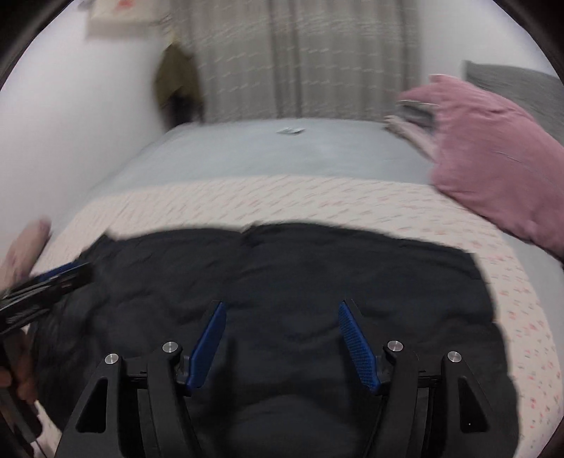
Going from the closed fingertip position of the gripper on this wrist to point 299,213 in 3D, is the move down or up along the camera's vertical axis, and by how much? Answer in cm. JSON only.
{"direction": "up", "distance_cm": 9.9}

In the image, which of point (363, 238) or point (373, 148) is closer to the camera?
point (363, 238)

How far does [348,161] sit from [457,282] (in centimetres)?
51.4

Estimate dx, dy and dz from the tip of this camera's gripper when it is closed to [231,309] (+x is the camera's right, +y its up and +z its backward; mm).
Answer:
(-56, -31, -92)

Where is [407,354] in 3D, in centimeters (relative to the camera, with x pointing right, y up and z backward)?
(4.9, -4.2, -6.8)

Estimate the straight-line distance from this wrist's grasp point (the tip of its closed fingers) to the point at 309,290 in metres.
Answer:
0.105

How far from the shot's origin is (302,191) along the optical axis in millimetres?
479

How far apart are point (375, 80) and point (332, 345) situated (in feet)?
8.159

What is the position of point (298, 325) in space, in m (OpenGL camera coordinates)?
(0.015, -0.079, -0.208)

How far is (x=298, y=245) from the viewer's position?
0.874 ft

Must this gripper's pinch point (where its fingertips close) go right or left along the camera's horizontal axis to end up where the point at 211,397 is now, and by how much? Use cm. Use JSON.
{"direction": "left", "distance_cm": 6.2}

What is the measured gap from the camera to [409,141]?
794 mm

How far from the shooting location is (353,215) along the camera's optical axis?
1.315 feet

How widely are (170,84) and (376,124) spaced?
188.6 cm

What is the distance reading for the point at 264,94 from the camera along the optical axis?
1.845 metres

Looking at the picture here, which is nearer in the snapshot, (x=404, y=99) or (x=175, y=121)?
(x=404, y=99)

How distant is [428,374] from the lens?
6.1cm

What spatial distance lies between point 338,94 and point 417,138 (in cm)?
154.1

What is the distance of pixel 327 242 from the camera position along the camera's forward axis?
267 millimetres

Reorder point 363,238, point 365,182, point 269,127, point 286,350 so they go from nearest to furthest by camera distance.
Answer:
point 286,350, point 363,238, point 365,182, point 269,127

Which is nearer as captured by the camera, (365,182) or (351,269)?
(351,269)

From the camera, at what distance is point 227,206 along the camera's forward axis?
450 mm

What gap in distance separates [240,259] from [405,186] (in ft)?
1.546

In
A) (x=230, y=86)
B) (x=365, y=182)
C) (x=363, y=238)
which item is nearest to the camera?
(x=363, y=238)

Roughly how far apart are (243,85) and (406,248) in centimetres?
233.4

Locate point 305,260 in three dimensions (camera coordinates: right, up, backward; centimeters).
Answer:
(2.5, -1.7, -25.3)

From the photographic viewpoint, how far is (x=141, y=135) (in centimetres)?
154.1
